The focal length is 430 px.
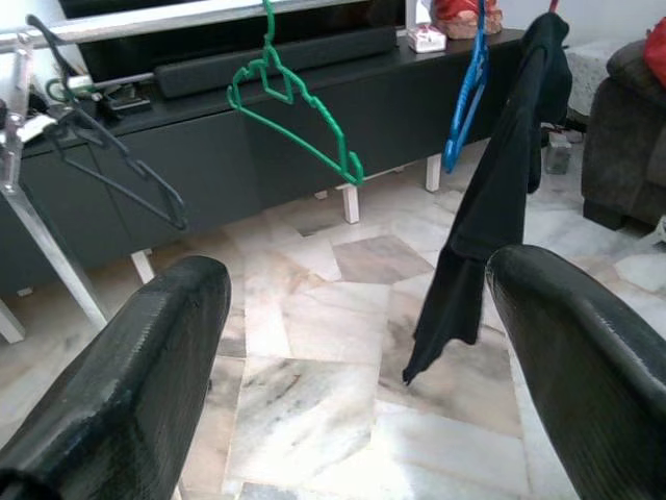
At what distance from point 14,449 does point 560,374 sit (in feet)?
0.277

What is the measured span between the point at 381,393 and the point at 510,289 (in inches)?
35.90

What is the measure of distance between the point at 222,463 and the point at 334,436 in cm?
23.2

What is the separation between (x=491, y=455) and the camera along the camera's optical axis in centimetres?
81.4

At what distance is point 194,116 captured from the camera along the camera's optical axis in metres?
1.017

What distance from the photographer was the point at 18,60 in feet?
1.381

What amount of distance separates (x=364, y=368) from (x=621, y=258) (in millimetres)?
856

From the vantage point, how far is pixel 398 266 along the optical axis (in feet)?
4.276

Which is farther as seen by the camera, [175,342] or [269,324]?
[269,324]

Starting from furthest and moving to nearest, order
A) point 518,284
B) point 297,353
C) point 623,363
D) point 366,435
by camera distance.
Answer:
point 297,353 → point 366,435 → point 518,284 → point 623,363

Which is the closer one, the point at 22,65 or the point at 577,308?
the point at 577,308

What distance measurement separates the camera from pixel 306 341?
3.573 ft

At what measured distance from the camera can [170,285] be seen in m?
0.078

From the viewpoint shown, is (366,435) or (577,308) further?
(366,435)

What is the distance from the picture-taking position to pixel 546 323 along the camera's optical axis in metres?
0.079

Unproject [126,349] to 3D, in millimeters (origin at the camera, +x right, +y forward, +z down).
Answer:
(-31, 62, 15)

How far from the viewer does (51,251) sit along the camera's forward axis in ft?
1.546

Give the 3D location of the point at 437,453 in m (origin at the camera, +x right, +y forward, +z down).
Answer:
(0.196, 0.826, 0.405)

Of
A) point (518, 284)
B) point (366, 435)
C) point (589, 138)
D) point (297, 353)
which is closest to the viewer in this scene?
point (518, 284)

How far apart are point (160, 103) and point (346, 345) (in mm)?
784

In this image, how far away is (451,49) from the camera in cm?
132.5

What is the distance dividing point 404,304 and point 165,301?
3.682 ft

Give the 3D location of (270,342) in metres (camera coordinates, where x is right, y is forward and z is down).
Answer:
(-0.177, 1.096, 0.245)
